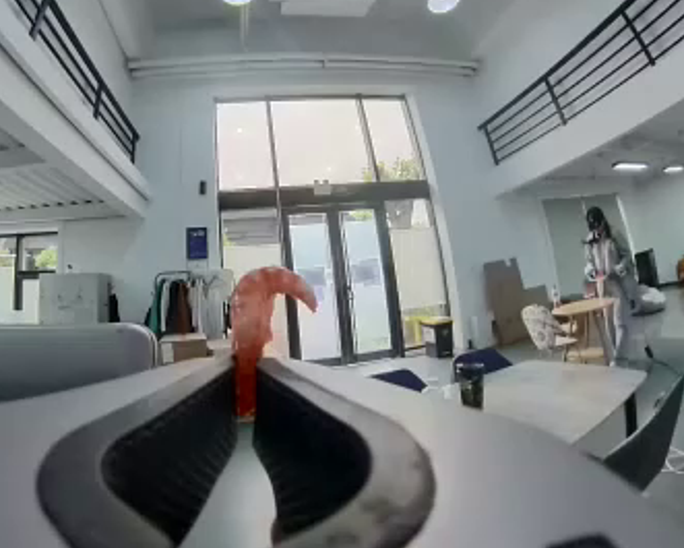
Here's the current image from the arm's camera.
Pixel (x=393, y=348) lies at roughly 493 cm from the camera.
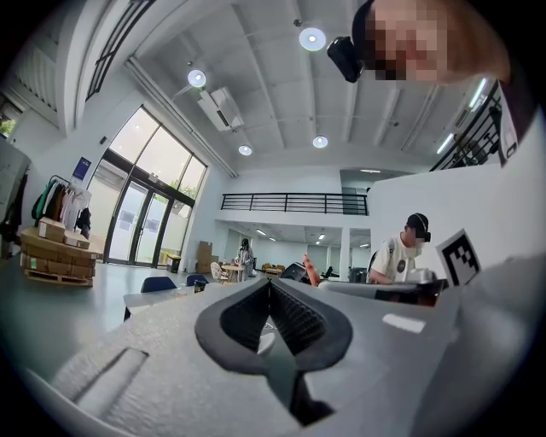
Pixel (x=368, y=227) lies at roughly 373 cm from the camera.
